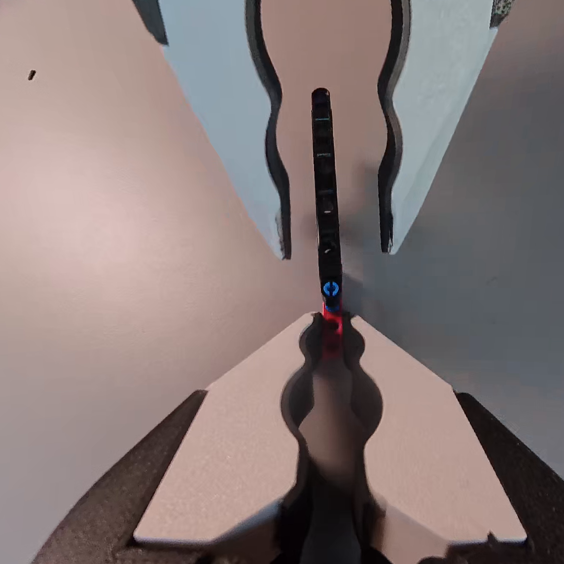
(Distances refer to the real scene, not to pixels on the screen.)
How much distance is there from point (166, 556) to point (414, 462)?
0.046 metres

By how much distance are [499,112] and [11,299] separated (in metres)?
0.230

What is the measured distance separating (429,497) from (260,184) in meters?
0.093

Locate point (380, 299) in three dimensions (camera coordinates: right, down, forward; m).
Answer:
(0.041, 0.009, 0.156)

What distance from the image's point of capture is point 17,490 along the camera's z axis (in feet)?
0.489

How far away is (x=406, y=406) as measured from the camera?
0.277 ft

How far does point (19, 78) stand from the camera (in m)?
0.252

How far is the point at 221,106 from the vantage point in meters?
0.112

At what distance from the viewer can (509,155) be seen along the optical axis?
0.571 ft

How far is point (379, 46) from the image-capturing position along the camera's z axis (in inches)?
8.54

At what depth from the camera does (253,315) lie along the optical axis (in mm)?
163

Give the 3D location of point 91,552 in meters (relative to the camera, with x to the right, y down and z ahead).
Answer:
(-0.029, 0.043, 0.059)

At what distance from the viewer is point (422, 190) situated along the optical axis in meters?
0.122

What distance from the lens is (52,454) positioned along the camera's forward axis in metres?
0.153

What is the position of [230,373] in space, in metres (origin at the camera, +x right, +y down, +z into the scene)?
(-0.012, 0.025, 0.103)
